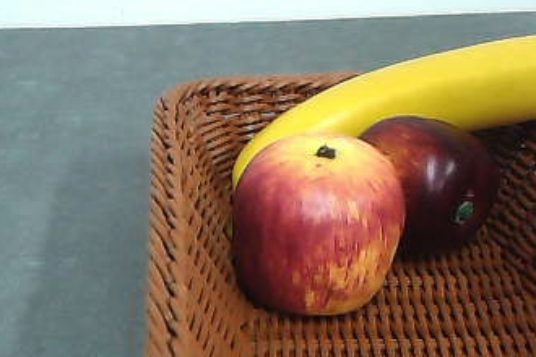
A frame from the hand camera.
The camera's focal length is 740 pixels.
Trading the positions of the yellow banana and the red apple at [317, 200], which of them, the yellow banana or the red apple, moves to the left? the yellow banana
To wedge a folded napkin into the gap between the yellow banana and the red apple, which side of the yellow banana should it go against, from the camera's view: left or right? left
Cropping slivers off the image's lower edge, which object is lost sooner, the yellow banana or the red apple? the red apple
